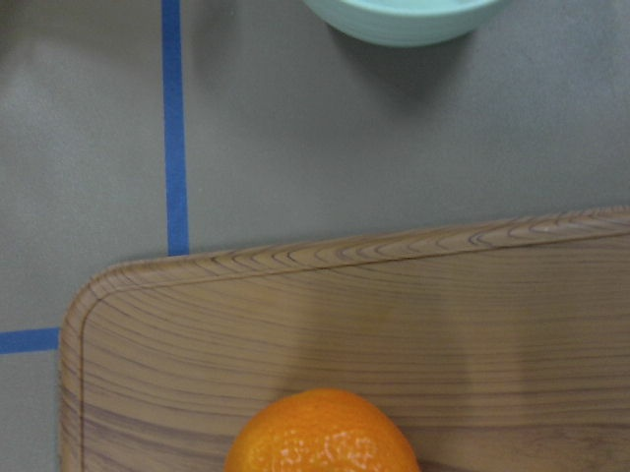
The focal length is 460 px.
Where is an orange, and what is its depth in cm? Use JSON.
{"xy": [322, 430], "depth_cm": 14.8}
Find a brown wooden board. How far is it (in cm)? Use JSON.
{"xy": [484, 333], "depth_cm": 20.0}
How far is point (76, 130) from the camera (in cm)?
23.8
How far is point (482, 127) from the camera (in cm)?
23.0
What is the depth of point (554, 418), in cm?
19.2
